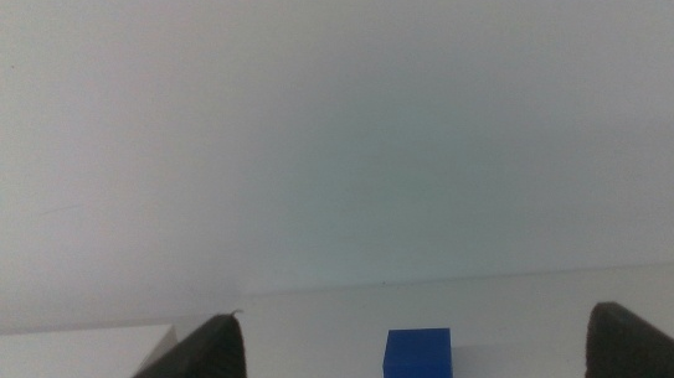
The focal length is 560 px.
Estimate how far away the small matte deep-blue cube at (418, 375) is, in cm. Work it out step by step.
True size ≈ 5.0 cm
Edge pixels: (384, 377), (452, 374)
Apparent size = sqrt((452 - 384)^2 + (377 - 374)^2) = 68 px
Depth = focal length * true size / apparent size = 560 * 5.0 / 68 = 41.2 cm
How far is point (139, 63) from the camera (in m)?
0.583
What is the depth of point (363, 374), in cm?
49.9
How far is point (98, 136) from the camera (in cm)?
60.7
